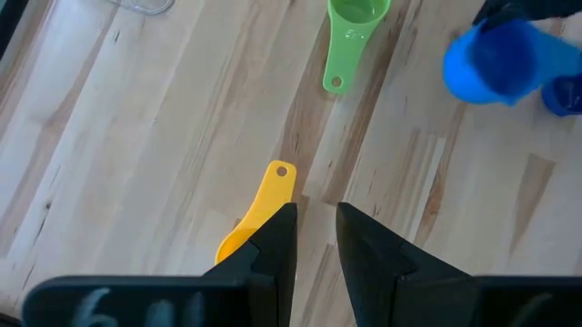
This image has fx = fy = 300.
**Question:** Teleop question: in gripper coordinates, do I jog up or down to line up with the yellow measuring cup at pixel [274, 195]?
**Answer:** down

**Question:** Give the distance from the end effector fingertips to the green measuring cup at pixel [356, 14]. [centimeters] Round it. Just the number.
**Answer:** 30

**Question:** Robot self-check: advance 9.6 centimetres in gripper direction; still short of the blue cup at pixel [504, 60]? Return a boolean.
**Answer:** true

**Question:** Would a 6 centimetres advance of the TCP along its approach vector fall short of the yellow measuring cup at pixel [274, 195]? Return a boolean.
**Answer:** true

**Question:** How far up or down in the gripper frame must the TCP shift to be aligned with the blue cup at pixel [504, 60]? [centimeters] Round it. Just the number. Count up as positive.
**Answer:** 6

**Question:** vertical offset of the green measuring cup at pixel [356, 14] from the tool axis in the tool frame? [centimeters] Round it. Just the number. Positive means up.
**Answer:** 10

